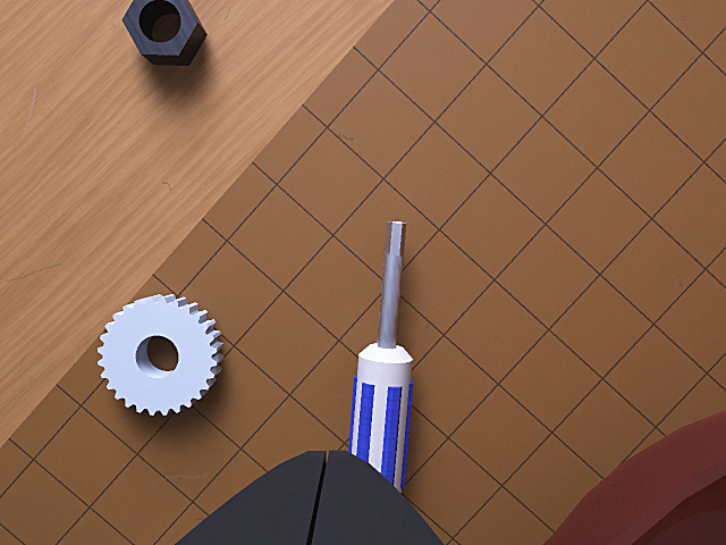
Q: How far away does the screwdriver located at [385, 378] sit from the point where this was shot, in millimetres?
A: It's about 160 mm away.
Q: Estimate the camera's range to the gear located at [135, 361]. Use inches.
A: Estimated at 6.6 in.
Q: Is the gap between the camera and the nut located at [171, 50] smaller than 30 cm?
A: Yes.
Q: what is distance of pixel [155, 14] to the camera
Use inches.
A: That's 6.6 in.
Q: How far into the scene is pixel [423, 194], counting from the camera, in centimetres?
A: Somewhere near 17.4 cm.
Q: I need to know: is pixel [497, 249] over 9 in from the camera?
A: No.
